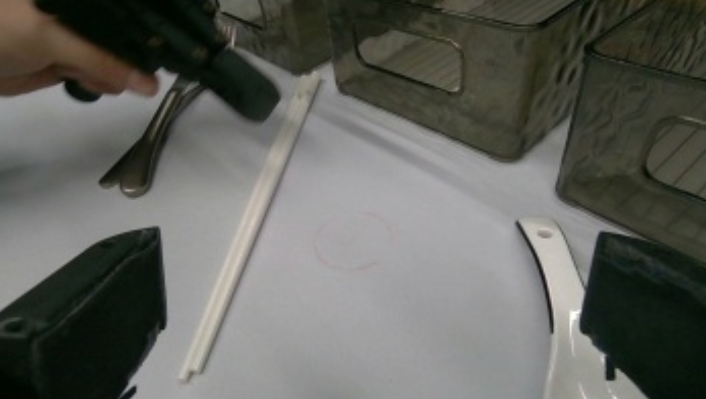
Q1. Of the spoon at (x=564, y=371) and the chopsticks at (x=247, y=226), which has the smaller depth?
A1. The spoon.

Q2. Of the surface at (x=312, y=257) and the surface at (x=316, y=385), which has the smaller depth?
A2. The surface at (x=316, y=385).

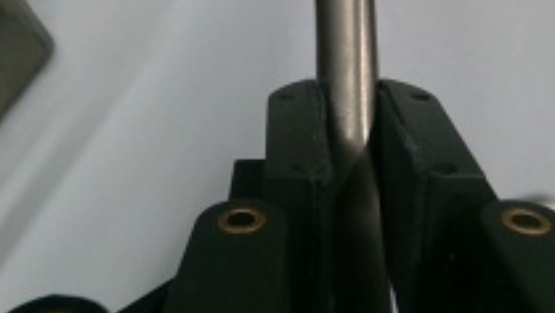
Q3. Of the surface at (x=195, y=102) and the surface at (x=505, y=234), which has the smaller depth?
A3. The surface at (x=505, y=234).

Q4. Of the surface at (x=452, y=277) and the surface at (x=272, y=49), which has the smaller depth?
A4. The surface at (x=452, y=277).

